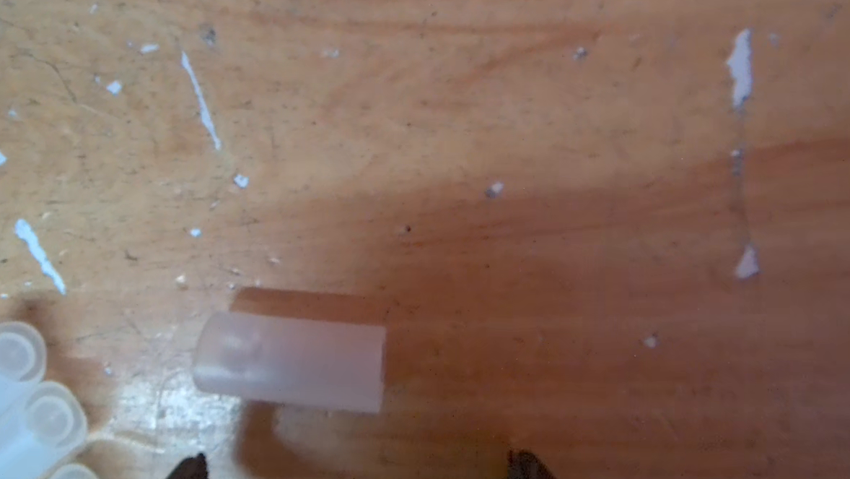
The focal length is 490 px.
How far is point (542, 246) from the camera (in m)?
0.095
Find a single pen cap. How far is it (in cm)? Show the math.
Position in the image: (290, 361)
Edges: (195, 352), (384, 371)
Apparent span = √((384 − 195)² + (371 − 352)²) = 190 px
Real span ≈ 4.0 cm
Distance from the camera = focal length × real span ÷ apparent span = 490 × 4.0 ÷ 190 = 10.3 cm
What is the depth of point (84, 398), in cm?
11.2
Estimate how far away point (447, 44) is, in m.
0.096
